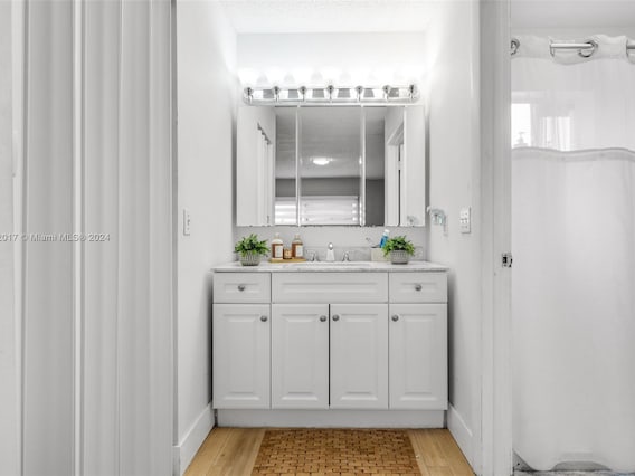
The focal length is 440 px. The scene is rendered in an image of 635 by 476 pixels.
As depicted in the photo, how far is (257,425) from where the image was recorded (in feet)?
7.53

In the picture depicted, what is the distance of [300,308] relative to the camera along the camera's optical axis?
88.9 inches

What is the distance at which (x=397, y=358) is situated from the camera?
7.27 feet

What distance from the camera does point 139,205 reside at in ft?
4.08

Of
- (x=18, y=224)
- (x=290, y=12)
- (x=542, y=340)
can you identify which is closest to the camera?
(x=18, y=224)

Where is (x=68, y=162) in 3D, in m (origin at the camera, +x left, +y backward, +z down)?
(0.46, -0.81, -0.14)

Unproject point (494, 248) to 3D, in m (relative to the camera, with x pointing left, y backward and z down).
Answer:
(-0.71, -1.73, 0.04)

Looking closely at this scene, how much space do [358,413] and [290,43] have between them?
237 centimetres

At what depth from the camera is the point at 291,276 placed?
2.28m

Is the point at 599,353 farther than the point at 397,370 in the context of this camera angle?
No

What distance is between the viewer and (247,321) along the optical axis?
7.39ft

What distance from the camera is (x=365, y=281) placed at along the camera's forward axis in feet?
7.42

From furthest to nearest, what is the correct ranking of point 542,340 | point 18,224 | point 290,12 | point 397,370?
1. point 290,12
2. point 397,370
3. point 542,340
4. point 18,224

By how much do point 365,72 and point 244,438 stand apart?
91.9 inches

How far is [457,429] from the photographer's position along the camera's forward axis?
2085 mm

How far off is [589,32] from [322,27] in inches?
64.0

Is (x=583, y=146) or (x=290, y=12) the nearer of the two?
(x=583, y=146)

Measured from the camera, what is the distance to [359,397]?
222 cm

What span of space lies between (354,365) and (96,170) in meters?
1.66

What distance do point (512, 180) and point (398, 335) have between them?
0.94 m

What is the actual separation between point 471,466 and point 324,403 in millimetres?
736

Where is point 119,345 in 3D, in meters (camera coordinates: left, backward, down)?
(0.49, -1.08, 0.27)

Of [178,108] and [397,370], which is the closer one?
[178,108]
